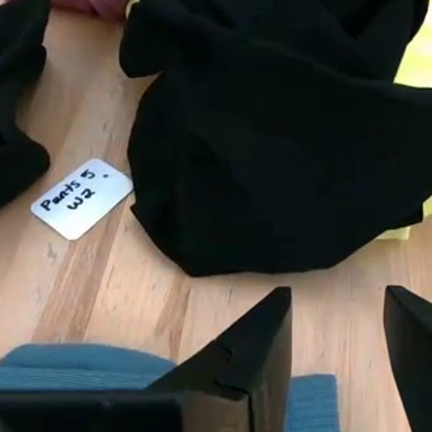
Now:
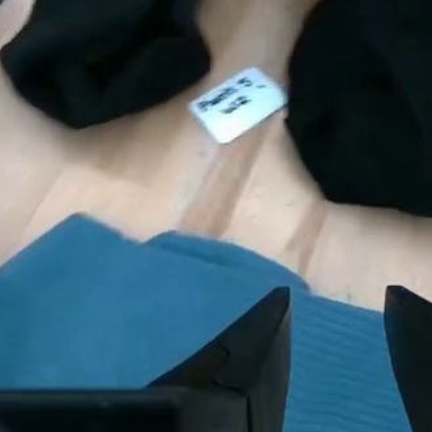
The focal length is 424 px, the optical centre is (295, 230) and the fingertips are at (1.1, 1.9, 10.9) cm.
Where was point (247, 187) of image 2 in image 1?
[104, 280]
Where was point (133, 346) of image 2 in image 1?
out of view
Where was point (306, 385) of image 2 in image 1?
out of view
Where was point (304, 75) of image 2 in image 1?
[143, 161]
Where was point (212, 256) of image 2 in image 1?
[71, 362]
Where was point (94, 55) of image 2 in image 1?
out of view
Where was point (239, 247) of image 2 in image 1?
[103, 345]
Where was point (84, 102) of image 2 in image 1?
out of view
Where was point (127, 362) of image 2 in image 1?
out of view
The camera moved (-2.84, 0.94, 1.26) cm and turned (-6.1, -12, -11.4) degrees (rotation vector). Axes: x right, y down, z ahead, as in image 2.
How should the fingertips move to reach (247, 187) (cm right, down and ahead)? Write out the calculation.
Match in image 1: (104, 280)
Lens distortion: small
With the camera's turn undone = (104, 280) rotated by (6.1, 12, 11.4) degrees = (202, 205)
Parallax in x = 202 - 247 = -45 px
Pixels from centre = 202 - 295 = -93 px
Depth = (focal length × move right - pixels from centre × move ahead) / parallax = (424 × (-2.84) - (-93) × 1.26) / (-45) = (-1204.16 - (-117.18)) / (-45) = -1086.98 / (-45) = 24.2 cm
Right of the camera = (x - centre x) × depth / focal length = (247 - 295) × 24.2 / 424 = -2.7 cm
Down from the camera = (y - centre y) × depth / focal length = (187 - 230) × 24.2 / 424 = -2.5 cm
Offset = (right, down, depth) - fingertips = (-2.7, -2.5, 24.2) - (1.1, 1.9, 10.9) = (-3.8, -4.4, 13.3) cm
Between the fingers? no
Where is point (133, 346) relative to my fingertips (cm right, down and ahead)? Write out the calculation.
Match in image 1: out of view, so can't triangulate
Depth by eye ≈ 17.7 cm
Right of the camera = (x - centre x) × depth / focal length = (133 - 295) × 17.7 / 424 = -6.8 cm
Down from the camera = (y - centre y) × depth / focal length = (346 - 230) × 17.7 / 424 = 4.8 cm
Offset = (right, down, depth) - fingertips = (-6.8, 4.8, 17.7) - (1.1, 1.9, 10.9) = (-7.9, 2.9, 6.8) cm
Between the fingers? no
